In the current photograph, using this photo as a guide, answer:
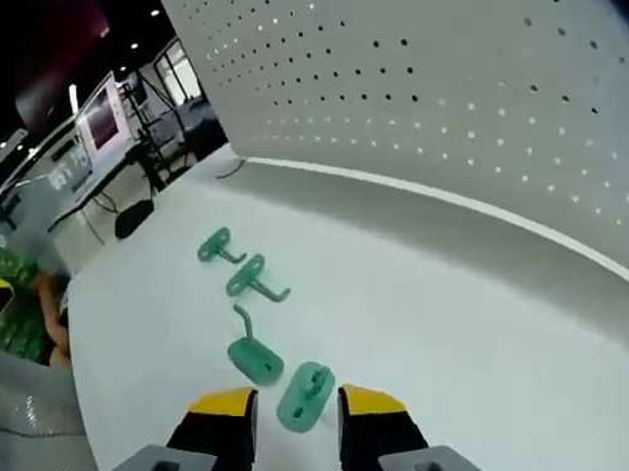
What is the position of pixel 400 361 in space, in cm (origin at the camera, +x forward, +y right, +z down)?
(14.5, 5.5, 7.7)

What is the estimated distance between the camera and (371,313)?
0.579ft

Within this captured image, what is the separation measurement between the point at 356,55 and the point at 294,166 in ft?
0.68

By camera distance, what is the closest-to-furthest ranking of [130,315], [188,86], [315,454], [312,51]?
1. [315,454]
2. [312,51]
3. [130,315]
4. [188,86]

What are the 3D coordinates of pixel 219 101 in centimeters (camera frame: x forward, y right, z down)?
(37.6, -15.0, -22.6)

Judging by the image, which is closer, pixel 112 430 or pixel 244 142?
pixel 112 430

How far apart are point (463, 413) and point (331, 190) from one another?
0.26 meters

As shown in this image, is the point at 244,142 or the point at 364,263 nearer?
the point at 364,263

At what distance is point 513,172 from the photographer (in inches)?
6.77

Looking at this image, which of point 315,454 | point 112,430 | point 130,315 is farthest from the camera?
point 130,315

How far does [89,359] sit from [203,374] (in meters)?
0.20

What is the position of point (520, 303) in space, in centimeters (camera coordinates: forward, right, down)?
(14.4, 15.1, 4.3)

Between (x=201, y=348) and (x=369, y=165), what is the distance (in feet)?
0.82

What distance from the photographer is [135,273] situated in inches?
11.94

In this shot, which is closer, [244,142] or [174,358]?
[174,358]

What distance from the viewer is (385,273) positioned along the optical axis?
7.83 inches

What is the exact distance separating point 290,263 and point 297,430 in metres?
0.14

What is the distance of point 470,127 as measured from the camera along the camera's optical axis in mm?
178

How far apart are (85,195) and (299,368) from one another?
0.65 metres

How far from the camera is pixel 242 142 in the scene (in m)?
0.42

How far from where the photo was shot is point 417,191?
0.857 feet

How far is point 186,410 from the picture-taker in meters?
0.15

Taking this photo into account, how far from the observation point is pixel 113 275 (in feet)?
1.05
